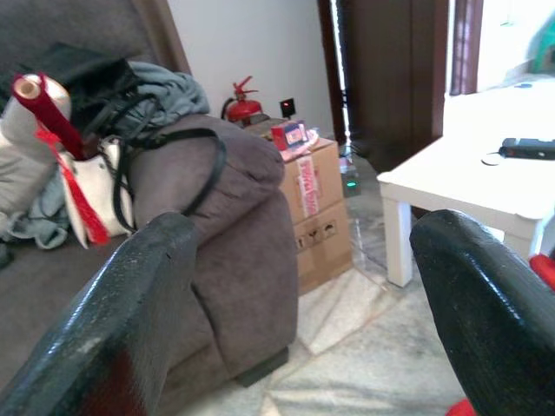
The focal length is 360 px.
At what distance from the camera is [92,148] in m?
0.634

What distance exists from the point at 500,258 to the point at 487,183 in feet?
2.628

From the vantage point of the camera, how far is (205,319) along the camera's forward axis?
661mm

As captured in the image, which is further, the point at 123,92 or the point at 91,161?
the point at 123,92

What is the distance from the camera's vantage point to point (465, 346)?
0.072 m

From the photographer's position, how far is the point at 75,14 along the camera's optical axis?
911mm

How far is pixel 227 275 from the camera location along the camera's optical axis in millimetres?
664

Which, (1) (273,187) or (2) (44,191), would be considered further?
(2) (44,191)

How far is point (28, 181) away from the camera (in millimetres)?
698

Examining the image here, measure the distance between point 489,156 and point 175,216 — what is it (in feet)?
3.063

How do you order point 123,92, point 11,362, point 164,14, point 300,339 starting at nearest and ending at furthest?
point 11,362, point 123,92, point 300,339, point 164,14

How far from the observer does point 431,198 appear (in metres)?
0.779

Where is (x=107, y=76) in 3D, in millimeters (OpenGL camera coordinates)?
(-380, 293, -780)

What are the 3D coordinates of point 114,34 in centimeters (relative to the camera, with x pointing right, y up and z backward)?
(-44.2, 47.0, -94.5)

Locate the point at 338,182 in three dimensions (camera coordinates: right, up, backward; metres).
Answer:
(0.172, 0.071, -0.991)

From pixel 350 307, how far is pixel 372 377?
213 mm

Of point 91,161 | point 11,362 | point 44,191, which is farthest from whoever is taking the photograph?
point 44,191

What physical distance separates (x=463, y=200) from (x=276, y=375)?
596mm

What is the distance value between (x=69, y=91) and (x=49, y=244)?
1.036 ft

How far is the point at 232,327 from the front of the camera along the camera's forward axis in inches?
28.23

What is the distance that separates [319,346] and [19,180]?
77.2 cm

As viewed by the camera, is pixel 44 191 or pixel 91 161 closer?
pixel 91 161

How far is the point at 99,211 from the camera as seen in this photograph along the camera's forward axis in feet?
2.057
